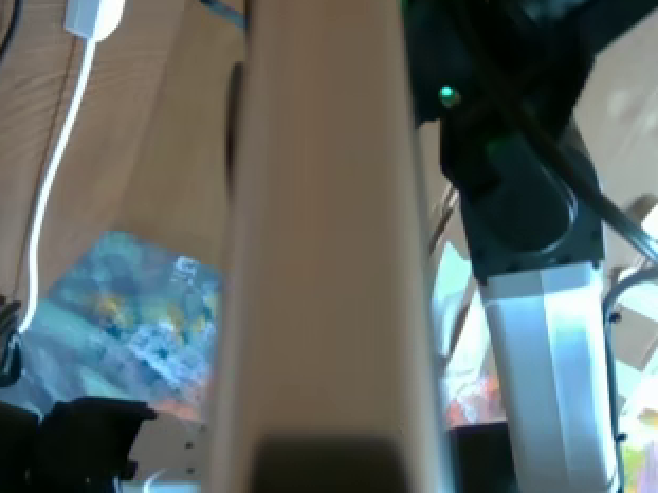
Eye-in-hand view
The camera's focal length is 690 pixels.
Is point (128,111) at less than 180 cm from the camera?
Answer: yes
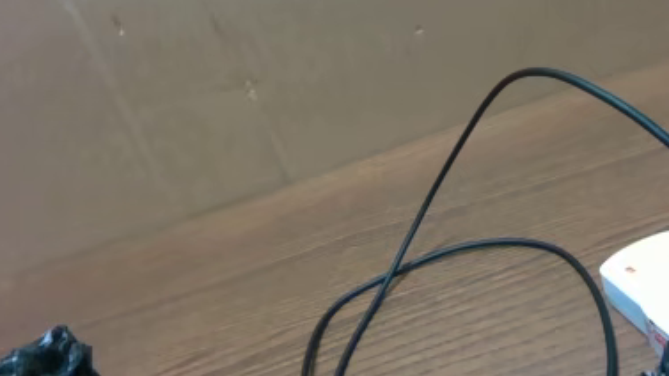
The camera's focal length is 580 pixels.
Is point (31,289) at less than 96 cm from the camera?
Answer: yes
